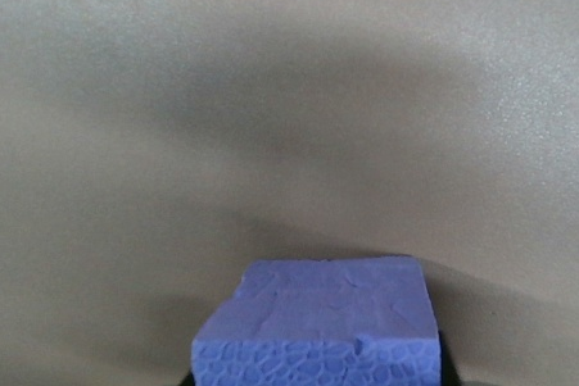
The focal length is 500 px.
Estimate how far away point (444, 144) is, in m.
0.16
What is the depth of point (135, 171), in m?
0.17
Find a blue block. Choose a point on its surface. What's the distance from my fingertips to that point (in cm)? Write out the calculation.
Where the fingertips would meet: pixel (329, 353), depth ≈ 16.4 cm
Blue block: pixel (315, 366), depth ≈ 11.1 cm
Forward = object depth - fingertip depth = 11.1 - 16.4 = -5.3 cm
Right of the fingertips ≈ 0.0 cm
Down from the fingertips ≈ -1.6 cm
Total distance = √(forward² + right² + down²) = √((-5.3)² + 0.0² + (-1.6)²) = 5.5 cm
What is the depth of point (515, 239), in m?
0.16
